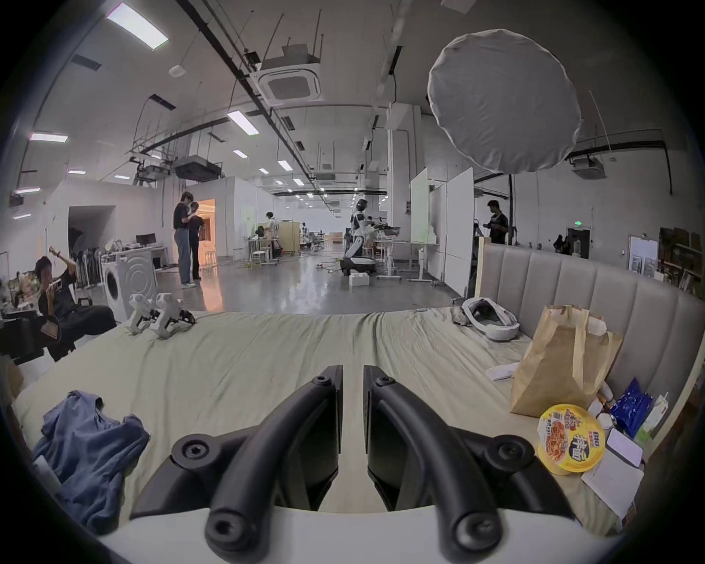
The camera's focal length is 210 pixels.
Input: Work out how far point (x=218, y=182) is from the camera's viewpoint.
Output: approx. 575.1 cm
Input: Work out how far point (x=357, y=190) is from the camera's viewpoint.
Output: approx. 670.2 cm
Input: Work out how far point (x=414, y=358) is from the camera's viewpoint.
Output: approx. 60.8 cm
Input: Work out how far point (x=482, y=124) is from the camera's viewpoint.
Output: approx. 72.8 cm
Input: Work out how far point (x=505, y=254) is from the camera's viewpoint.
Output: approx. 79.1 cm
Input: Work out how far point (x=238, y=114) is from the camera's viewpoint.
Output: approx. 285.0 cm
